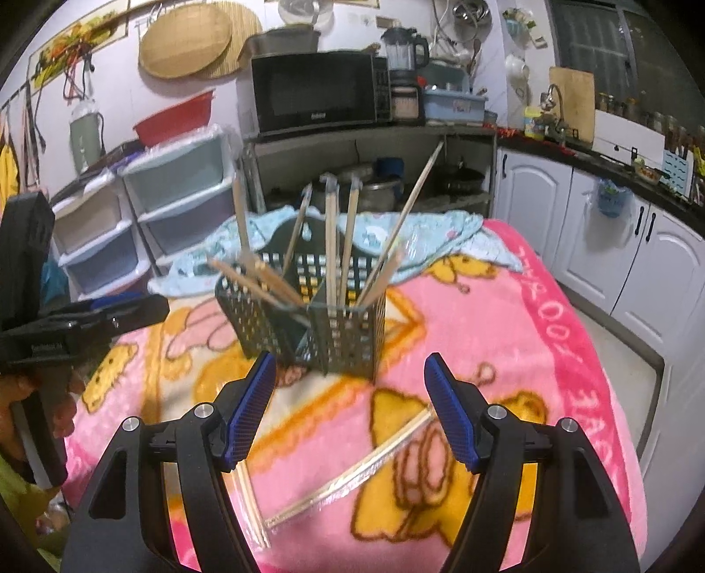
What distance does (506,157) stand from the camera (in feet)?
3.57

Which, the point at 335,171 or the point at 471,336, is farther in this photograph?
the point at 335,171

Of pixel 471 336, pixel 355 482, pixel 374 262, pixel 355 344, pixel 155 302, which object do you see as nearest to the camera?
pixel 155 302

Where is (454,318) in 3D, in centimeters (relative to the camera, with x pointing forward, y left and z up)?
(35.6, -14.5, -4.0)

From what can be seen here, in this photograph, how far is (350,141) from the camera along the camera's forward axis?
1.15m

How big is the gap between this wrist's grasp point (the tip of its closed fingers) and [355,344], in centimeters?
13.3

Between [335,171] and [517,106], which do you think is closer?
[335,171]

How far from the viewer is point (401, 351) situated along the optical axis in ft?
1.05

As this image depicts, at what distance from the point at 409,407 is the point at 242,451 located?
0.22 metres

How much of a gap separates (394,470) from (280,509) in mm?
111

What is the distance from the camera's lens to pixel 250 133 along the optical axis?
29.08 inches

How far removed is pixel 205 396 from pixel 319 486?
0.18 metres

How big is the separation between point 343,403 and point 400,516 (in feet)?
0.45

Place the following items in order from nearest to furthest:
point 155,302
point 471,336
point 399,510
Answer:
point 155,302
point 399,510
point 471,336

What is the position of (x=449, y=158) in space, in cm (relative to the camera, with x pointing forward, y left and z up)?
(140.2, -59.4, 78.2)

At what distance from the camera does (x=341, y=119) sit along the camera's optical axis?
729 mm

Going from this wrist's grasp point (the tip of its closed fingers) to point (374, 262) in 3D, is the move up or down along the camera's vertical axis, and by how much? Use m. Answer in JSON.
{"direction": "up", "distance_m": 0.065}

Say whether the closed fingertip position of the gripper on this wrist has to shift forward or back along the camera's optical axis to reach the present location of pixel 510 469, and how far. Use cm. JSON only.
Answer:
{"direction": "back", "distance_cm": 7.9}

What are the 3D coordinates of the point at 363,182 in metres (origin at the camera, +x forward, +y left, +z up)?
(0.968, -0.051, 0.402)

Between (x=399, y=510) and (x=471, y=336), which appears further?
(x=471, y=336)

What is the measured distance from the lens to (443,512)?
0.535 ft

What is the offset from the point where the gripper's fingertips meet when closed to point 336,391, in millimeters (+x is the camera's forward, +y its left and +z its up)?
(156, 16, -76)

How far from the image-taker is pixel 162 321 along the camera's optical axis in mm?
138

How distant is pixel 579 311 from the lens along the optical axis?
39.89 inches

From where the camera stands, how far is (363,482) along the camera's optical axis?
0.651ft

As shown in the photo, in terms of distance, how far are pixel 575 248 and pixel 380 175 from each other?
0.98m

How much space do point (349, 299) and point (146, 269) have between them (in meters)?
0.77
